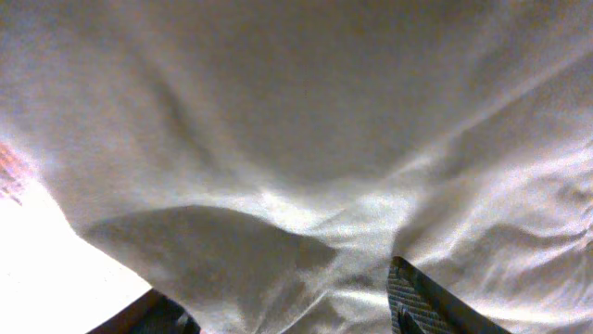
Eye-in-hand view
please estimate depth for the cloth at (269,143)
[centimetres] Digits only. 7.8
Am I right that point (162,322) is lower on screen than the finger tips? yes
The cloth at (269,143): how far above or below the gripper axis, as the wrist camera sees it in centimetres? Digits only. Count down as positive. -4.3
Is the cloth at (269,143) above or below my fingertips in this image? above
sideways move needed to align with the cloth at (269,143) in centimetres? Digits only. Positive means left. 0.6
